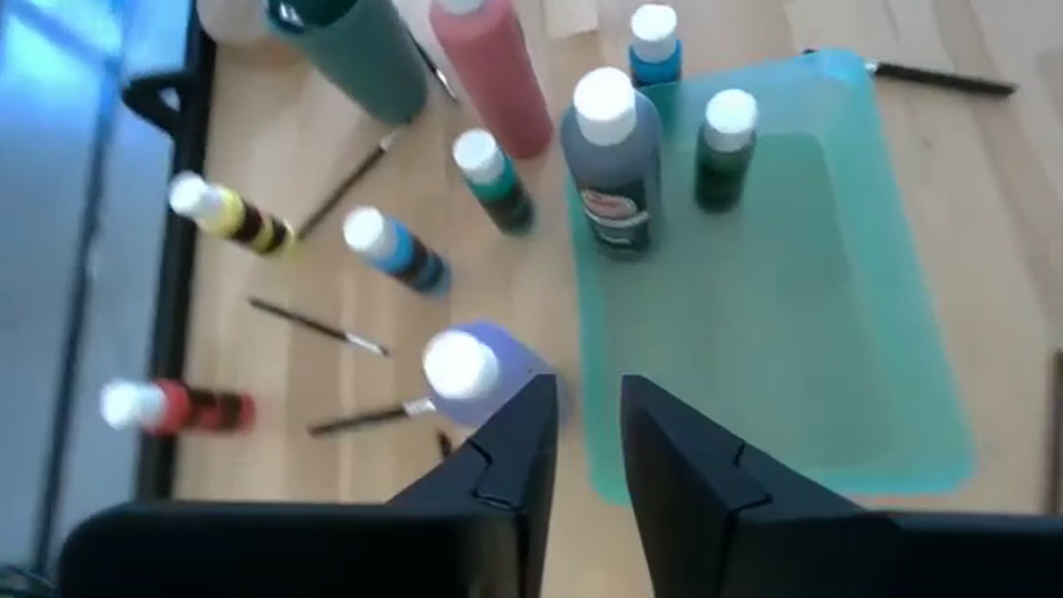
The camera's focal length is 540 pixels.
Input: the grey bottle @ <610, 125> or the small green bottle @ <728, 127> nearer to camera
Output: The grey bottle.
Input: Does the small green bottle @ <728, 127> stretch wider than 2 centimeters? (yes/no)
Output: Yes.
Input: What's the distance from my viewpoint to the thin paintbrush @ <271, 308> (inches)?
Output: About 17.5 inches.
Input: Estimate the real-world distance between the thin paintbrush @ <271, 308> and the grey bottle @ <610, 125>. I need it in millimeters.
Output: About 335 millimeters.
